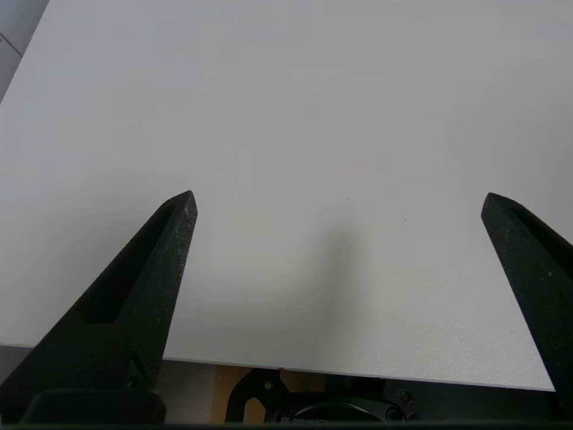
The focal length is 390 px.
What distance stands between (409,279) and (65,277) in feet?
0.587

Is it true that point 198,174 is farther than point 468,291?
Yes

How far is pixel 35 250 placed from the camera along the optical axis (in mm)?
214

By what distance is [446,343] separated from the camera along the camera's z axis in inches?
7.08

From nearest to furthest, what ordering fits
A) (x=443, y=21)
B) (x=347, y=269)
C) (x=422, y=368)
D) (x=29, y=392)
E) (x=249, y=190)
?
(x=29, y=392)
(x=422, y=368)
(x=347, y=269)
(x=249, y=190)
(x=443, y=21)

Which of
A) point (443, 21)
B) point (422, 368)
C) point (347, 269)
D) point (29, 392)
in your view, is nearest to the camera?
point (29, 392)

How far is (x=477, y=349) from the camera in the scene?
0.178m

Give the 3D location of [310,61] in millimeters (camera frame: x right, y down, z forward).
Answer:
(16, -102, 256)

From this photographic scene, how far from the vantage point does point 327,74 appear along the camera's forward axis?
25.1cm

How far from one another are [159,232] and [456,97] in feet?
0.691

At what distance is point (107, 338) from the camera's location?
0.237 ft

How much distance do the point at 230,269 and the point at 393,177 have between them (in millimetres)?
104

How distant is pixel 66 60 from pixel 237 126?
5.28 inches

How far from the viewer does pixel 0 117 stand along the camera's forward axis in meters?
0.253

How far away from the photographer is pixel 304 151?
0.749ft

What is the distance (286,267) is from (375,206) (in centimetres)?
5.9

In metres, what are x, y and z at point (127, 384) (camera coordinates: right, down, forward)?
(-0.030, 0.032, 0.074)

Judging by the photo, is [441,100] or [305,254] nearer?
[305,254]

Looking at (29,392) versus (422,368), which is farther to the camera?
(422,368)

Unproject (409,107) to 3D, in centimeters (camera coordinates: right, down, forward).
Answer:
(7.7, -6.7, 23.7)

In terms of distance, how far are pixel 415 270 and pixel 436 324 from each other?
1.11 inches

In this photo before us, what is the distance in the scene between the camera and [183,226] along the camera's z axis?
0.364ft

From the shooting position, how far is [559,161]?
0.703ft
